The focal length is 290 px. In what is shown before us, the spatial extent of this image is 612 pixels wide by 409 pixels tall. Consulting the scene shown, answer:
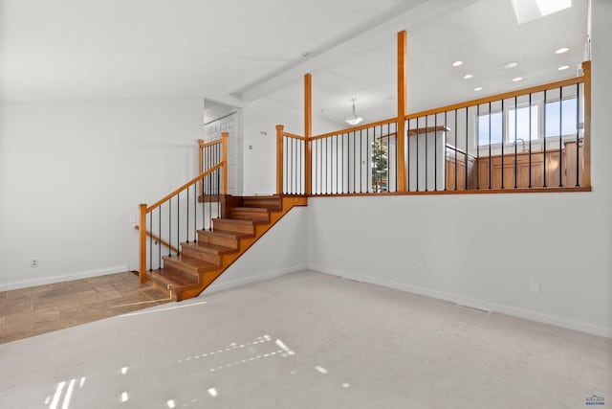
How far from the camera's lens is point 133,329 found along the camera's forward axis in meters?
2.59

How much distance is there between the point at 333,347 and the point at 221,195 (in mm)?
3530

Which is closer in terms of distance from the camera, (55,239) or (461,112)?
(55,239)

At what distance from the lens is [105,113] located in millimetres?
4570

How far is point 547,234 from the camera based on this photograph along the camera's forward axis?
8.66ft

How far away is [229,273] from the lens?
3.85m

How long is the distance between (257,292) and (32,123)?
379 centimetres

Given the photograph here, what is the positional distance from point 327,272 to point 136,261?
10.4 ft

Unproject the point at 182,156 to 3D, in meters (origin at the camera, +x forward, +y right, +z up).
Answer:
(5.39, -2.27, 0.88)

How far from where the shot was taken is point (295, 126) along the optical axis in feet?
24.7

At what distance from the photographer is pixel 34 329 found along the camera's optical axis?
2.62 meters

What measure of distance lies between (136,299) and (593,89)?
4.89 metres

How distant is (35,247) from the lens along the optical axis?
4020 millimetres

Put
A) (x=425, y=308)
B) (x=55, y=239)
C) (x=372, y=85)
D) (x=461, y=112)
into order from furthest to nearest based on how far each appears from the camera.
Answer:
(x=461, y=112) > (x=372, y=85) > (x=55, y=239) > (x=425, y=308)

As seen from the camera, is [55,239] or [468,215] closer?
[468,215]

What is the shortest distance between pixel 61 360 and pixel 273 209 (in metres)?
2.87

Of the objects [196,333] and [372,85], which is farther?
[372,85]

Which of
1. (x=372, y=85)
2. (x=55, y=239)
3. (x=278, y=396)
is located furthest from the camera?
(x=372, y=85)

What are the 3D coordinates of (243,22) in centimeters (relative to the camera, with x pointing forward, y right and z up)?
(332, -71, 205)

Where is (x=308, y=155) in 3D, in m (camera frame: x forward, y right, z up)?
(5.03, 0.04, 0.83)

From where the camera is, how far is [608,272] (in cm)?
235

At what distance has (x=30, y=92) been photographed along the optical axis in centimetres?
360

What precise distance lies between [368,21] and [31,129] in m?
4.73
